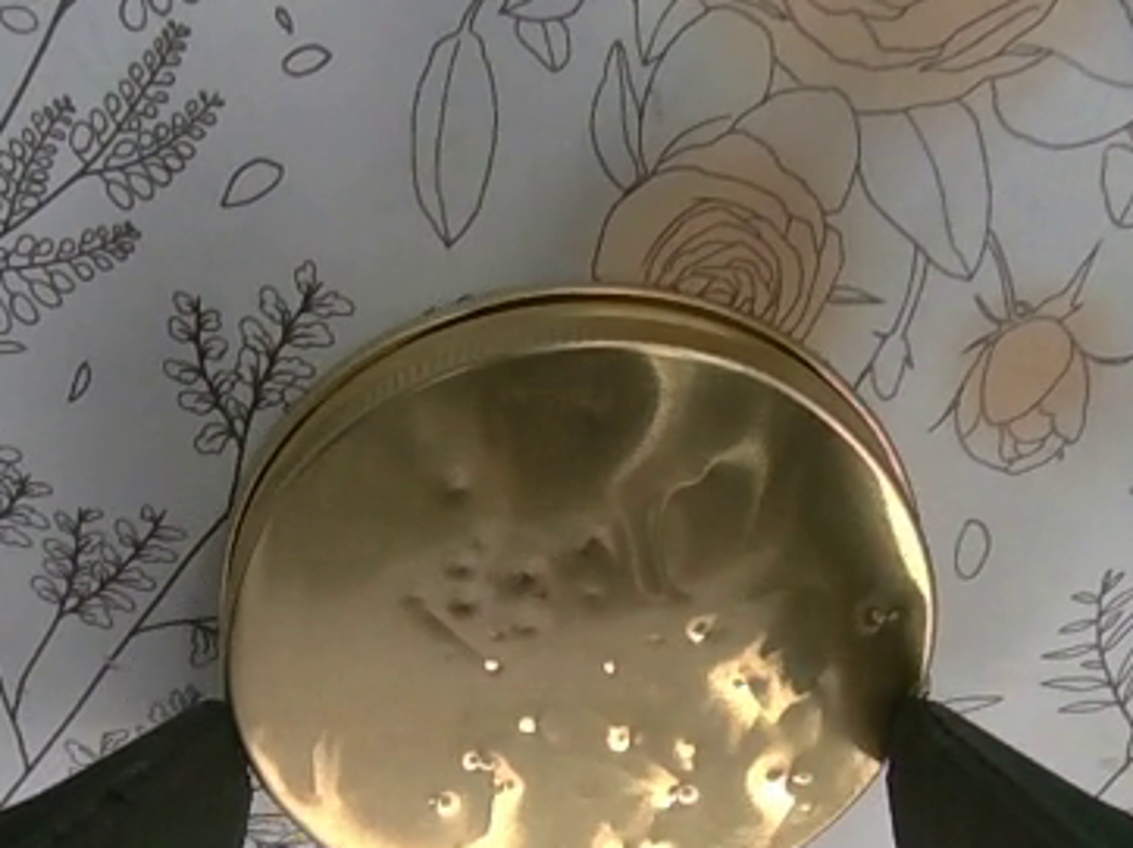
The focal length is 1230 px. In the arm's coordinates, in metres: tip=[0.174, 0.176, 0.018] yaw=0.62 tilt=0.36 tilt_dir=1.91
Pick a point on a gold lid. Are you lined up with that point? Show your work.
Gold lid: pixel (583, 586)
Going straight down, the gripper lands at: (568, 729)
Gap right in the image ≈ 0.001 m
Gap up in the image ≈ 0.024 m
Image right, in the arm's axes = (cos(yaw), sin(yaw)) = (cos(0.62), sin(0.62)) = (0.814, 0.581)
Image up, in the arm's axes = (-sin(yaw), cos(yaw)) = (-0.581, 0.814)
Move = gap right × image right + gap up × image up = 0.001 × (0.814, 0.581) + 0.024 × (-0.581, 0.814) = (-0.013, 0.020) m
Target = tip + move = (0.174, 0.176) + (-0.013, 0.020) = (0.161, 0.196) m
Length of the move = √((-0.013)² + 0.020²) = 0.024 m
Lined up (within 0.02 m)? 0.024 ≥ 0.02, so no
